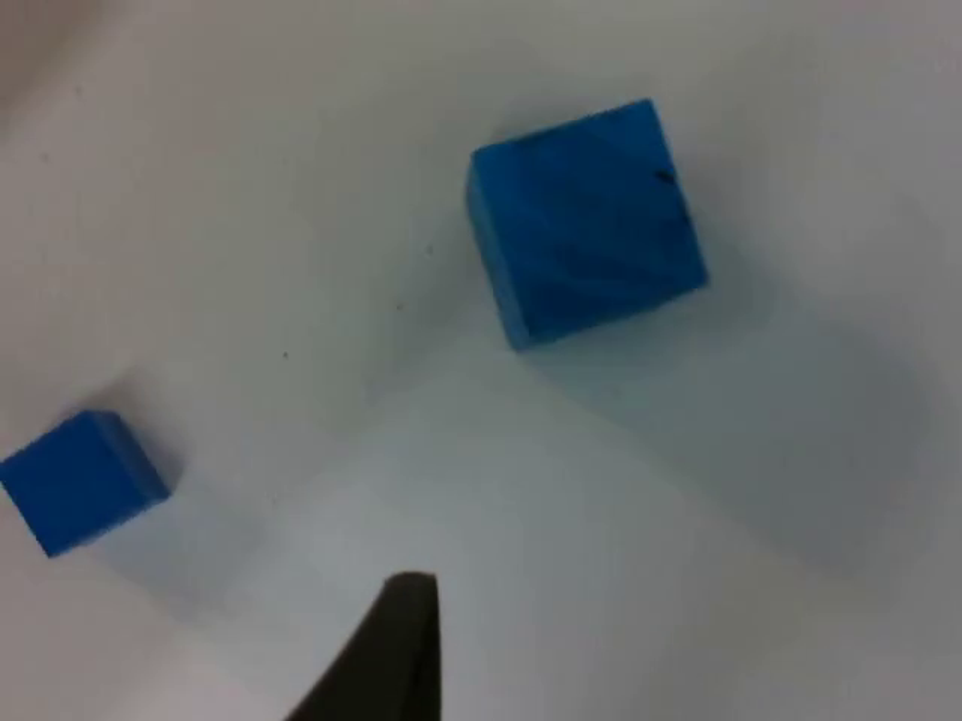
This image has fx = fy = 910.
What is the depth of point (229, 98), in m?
0.275
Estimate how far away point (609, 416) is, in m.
0.280
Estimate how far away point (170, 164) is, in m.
0.273
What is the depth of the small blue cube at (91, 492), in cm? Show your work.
Physical span ≈ 3.0 cm
Edge pixels: (52, 429), (113, 527)
Apparent span = √((113 − 52)² + (527 − 429)²) = 115 px
Distance = focal length × physical span / apparent span = 910 × 3.0 / 115 = 23.7 cm
